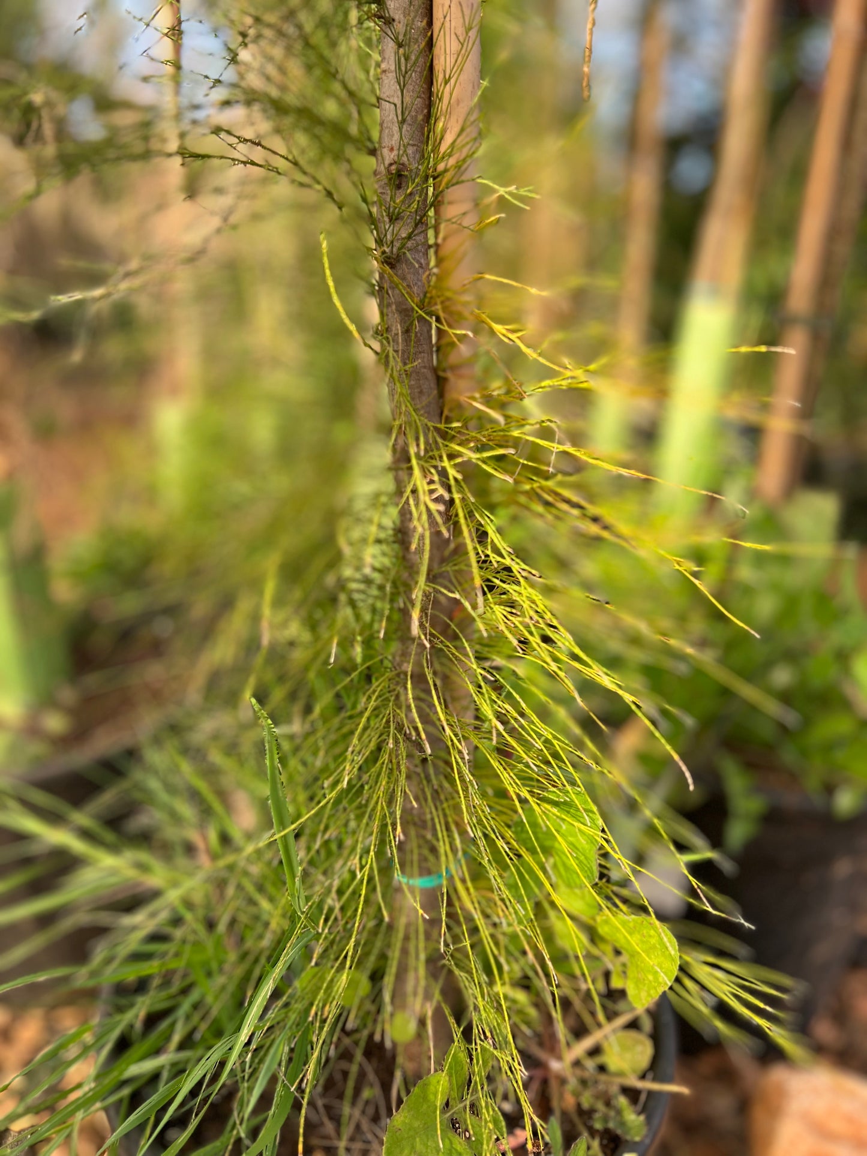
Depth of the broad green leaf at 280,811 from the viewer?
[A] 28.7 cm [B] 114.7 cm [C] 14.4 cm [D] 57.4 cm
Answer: D
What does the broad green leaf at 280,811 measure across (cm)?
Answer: 0.8 cm.
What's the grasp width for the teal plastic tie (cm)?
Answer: 0.6 cm.
